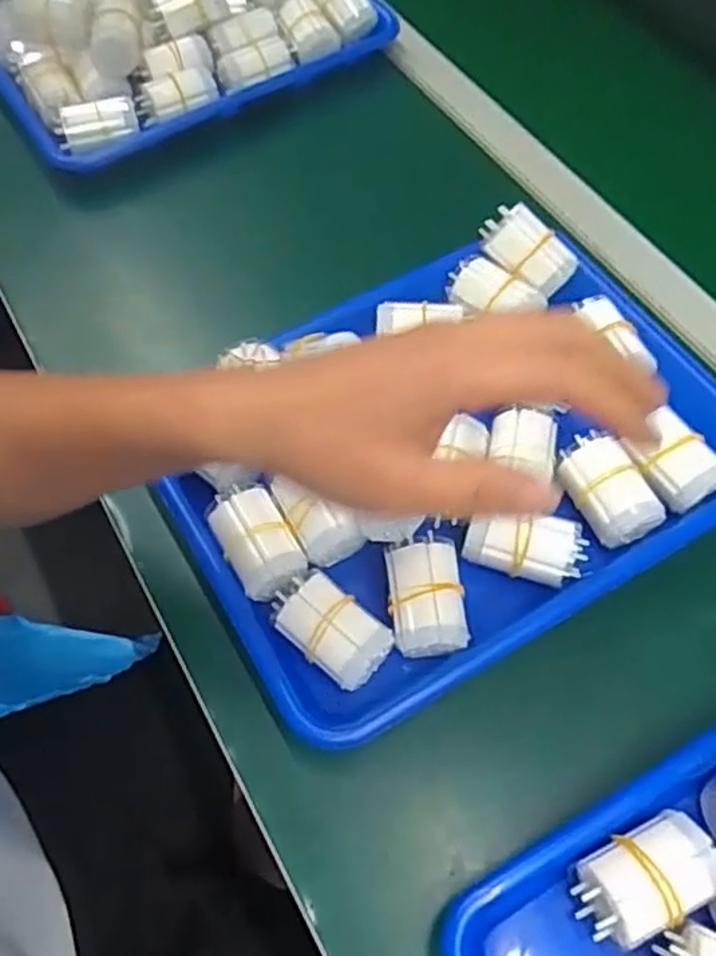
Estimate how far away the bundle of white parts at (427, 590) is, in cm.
43.1
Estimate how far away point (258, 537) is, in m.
0.434
